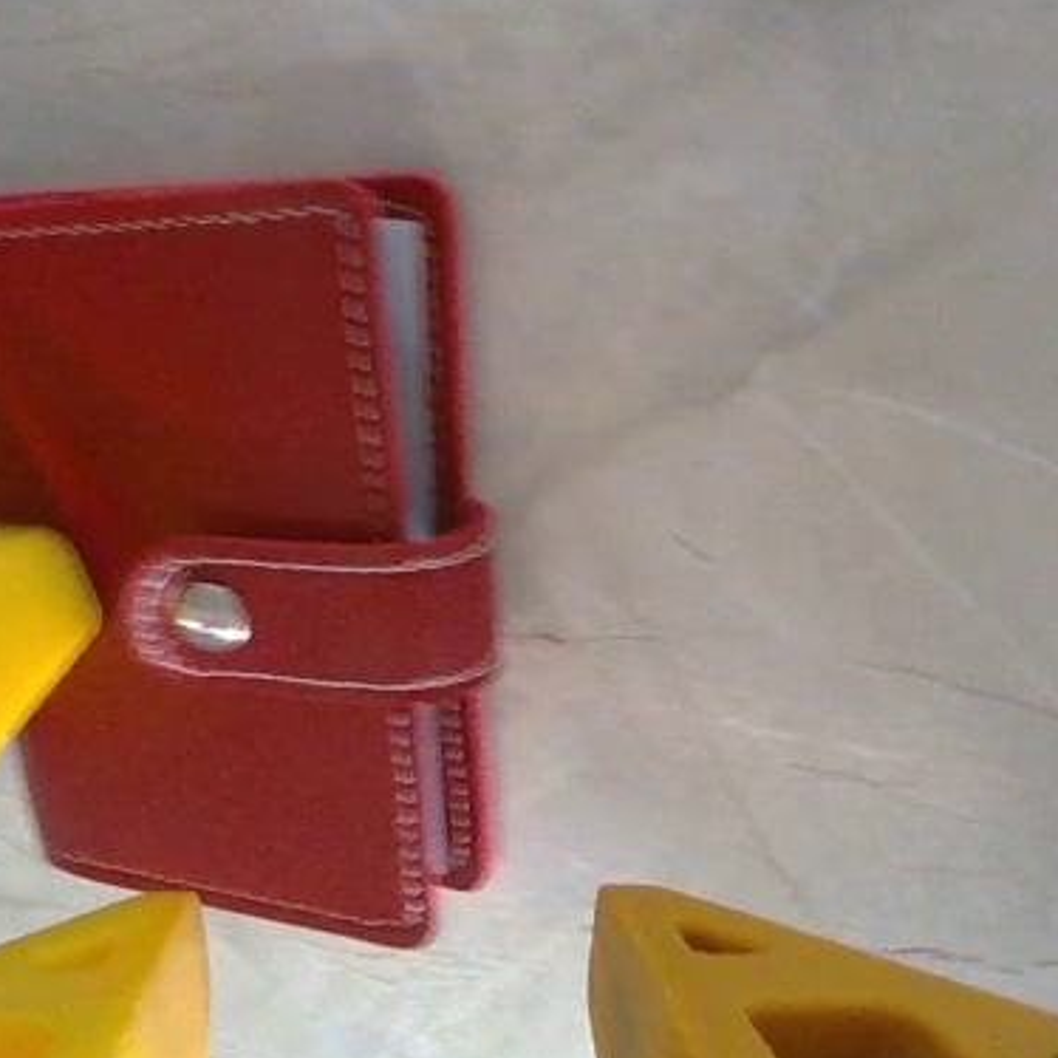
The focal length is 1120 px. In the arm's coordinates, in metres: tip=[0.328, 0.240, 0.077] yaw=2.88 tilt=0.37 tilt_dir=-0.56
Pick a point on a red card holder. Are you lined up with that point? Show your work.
Red card holder: pixel (168, 380)
Going straight down, the gripper lands at: (563, 634)
Gap right in the picture ≈ -0.046 m
Gap up in the picture ≈ 0.036 m
Picture right, in the arm's axes = (cos(yaw), sin(yaw)) = (cos(2.88), sin(2.88)) = (-0.966, 0.259)
Picture up, in the arm's axes = (-sin(yaw), cos(yaw)) = (-0.259, -0.966)
Move = gap right × picture right + gap up × picture up = -0.046 × (-0.966, 0.259) + 0.036 × (-0.259, -0.966) = (0.035, -0.047) m
Target = tip + move = (0.328, 0.240) + (0.035, -0.047) = (0.363, 0.193) m
Distance to move = √(0.035² + (-0.047)²) = 0.059 m
Lined up (within 0.02 m)? 0.059 ≥ 0.02, so no
